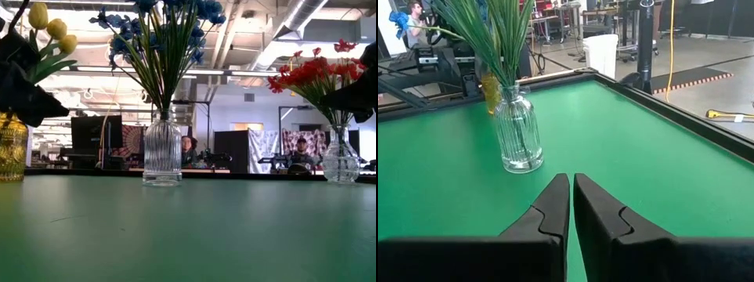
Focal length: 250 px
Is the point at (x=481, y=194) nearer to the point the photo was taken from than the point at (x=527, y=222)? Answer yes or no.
no
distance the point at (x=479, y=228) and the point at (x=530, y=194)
~0.080 meters
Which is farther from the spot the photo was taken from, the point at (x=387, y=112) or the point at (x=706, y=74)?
the point at (x=706, y=74)
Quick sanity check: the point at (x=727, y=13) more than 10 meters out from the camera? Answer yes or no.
no
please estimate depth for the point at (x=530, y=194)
~0.340 meters
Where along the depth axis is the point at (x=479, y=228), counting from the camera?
~0.287 meters
